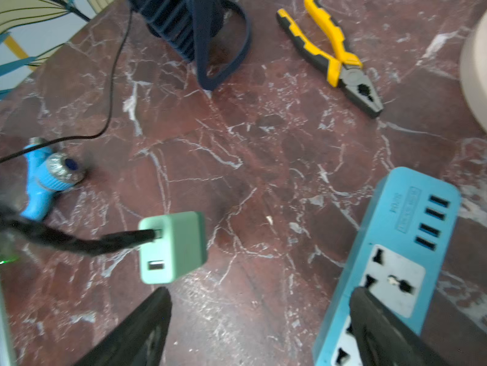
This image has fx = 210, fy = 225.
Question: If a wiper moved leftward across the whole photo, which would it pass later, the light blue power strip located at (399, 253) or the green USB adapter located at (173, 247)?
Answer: the green USB adapter

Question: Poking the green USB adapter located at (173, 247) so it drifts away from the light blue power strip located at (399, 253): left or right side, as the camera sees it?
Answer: right

